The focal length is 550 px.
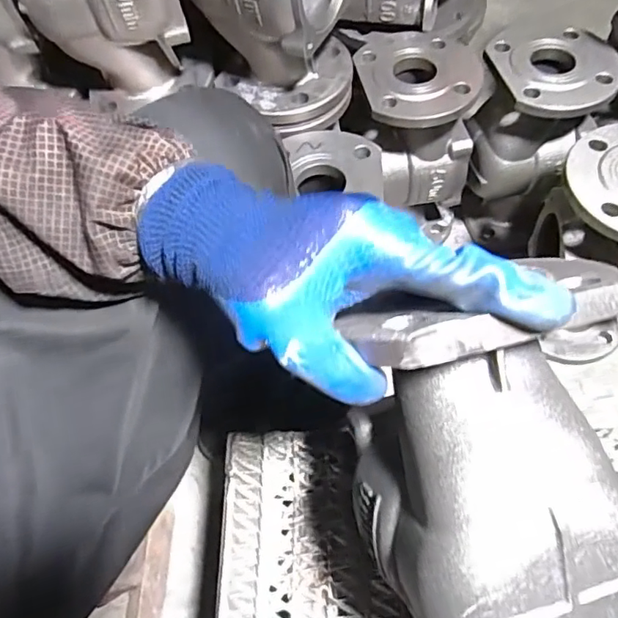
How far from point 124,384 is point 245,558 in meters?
0.22

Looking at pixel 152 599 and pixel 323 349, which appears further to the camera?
pixel 152 599

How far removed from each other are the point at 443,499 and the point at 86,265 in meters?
0.20

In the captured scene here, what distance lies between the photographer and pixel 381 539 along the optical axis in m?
0.30

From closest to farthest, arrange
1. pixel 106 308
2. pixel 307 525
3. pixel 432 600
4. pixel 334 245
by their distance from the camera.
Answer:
pixel 334 245 → pixel 432 600 → pixel 106 308 → pixel 307 525

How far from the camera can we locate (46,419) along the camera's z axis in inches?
12.75

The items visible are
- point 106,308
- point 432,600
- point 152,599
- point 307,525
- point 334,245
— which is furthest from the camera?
point 152,599

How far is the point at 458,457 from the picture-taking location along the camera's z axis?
0.830 ft

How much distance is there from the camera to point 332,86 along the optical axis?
0.61 m

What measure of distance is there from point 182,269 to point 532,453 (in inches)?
7.09

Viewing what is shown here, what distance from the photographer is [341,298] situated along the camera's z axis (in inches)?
9.61

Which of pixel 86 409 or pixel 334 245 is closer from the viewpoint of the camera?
pixel 334 245

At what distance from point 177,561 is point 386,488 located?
0.44m

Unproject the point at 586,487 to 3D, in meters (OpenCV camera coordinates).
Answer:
(0.124, 0.080, 0.242)

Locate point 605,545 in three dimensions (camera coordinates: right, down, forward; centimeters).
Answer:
(13.2, 10.5, 24.2)

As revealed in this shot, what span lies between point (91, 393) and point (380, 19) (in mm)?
603

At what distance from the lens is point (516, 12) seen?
3.602 ft

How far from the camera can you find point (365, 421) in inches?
13.57

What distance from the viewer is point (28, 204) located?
0.25m

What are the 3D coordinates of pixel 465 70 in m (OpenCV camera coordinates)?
(0.180, -0.274, 0.621)

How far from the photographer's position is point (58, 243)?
0.26 meters

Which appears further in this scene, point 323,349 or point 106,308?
point 106,308

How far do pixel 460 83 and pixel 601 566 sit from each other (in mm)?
534
